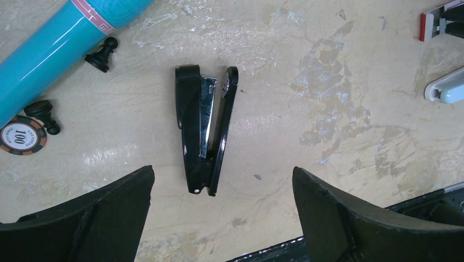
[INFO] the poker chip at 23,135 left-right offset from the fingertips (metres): left by 0.20
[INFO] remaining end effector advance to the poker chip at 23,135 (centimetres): 7
